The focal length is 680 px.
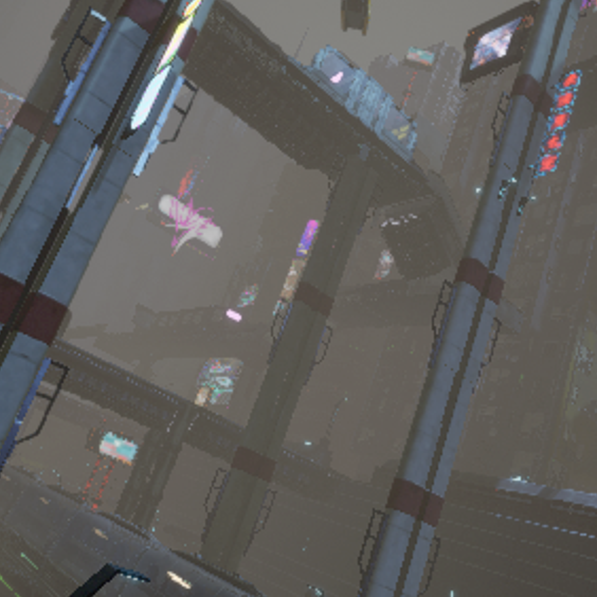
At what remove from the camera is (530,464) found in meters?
48.8

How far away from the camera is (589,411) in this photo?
5189 centimetres

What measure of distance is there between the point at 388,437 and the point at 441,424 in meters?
35.5

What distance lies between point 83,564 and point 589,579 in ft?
77.9

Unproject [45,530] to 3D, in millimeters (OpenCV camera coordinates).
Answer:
(-15318, 14022, 39414)

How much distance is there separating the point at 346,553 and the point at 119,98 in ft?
108

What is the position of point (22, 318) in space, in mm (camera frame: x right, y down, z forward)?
(-6866, 527, 16329)

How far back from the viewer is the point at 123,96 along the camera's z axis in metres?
18.8

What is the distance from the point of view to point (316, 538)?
44.7 m

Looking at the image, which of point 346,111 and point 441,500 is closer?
point 441,500

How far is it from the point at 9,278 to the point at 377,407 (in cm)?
4798

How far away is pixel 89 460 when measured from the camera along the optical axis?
77887 mm

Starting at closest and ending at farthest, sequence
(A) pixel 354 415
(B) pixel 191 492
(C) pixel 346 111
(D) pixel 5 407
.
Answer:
(D) pixel 5 407 → (C) pixel 346 111 → (B) pixel 191 492 → (A) pixel 354 415

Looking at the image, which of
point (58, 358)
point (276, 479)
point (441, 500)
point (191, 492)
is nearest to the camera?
point (441, 500)

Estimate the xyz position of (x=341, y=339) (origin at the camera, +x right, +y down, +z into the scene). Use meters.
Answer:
(4.42, 4.61, 73.18)

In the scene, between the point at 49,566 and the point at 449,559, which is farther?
the point at 449,559

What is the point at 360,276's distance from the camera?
74499mm

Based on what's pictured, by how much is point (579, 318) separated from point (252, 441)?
30538mm

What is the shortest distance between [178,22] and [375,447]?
4566cm

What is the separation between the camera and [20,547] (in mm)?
34766

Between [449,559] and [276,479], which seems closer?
[449,559]

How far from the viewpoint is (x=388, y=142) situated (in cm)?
4181

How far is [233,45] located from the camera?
3586cm
